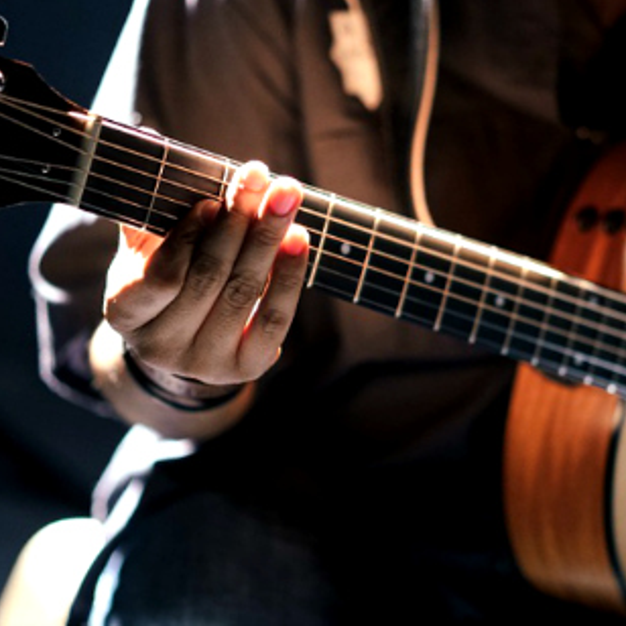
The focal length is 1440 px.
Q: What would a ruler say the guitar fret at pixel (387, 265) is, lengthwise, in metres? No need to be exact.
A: Around 0.05 m, longest side.
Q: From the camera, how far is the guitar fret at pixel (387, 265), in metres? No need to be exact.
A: The guitar fret at pixel (387, 265) sits about 0.75 m away.
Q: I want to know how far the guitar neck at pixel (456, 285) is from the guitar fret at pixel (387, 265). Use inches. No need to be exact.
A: That's roughly 2 in.
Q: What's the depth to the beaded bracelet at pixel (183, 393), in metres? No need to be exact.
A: 0.83 m from the camera.
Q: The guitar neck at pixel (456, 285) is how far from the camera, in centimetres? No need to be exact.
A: Depth: 78 cm.
